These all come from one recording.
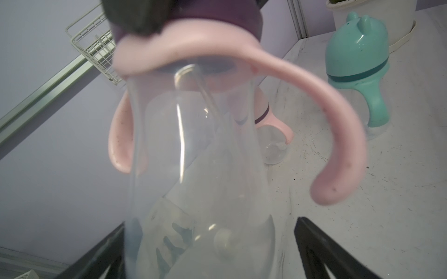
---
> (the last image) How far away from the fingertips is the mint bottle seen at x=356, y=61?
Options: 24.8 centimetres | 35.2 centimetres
24.8 centimetres
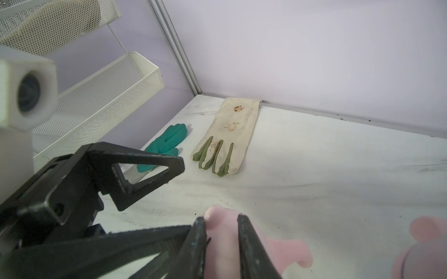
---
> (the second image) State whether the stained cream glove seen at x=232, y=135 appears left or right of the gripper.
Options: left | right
right
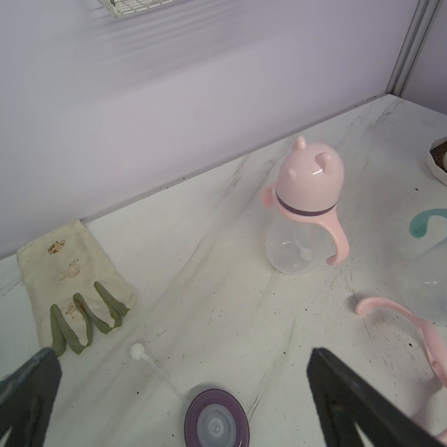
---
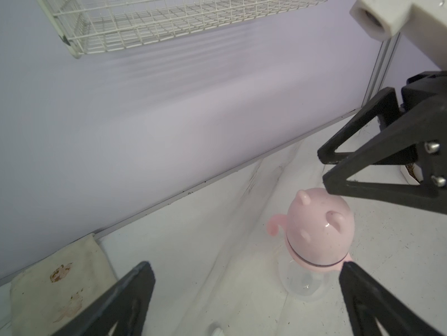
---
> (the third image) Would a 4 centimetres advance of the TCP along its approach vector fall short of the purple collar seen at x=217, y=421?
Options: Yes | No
Yes
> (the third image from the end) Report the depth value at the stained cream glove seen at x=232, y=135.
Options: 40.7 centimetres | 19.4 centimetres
40.7 centimetres
